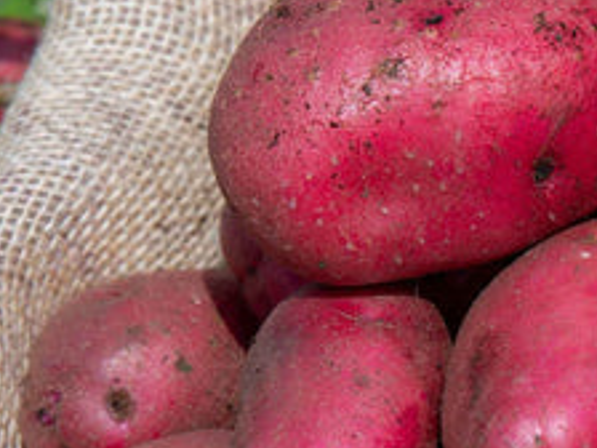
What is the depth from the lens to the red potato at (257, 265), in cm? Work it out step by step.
Opposite edges: (223, 210), (305, 290)
Real span across the line of sight ≈ 3.2 cm
Span in the image = √((305 - 223)² + (290 - 210)²) = 115 px
Focal length ≈ 1980 px
Depth = focal length · real span / span in the image = 1980 · 3.2 / 115 = 55.1 cm
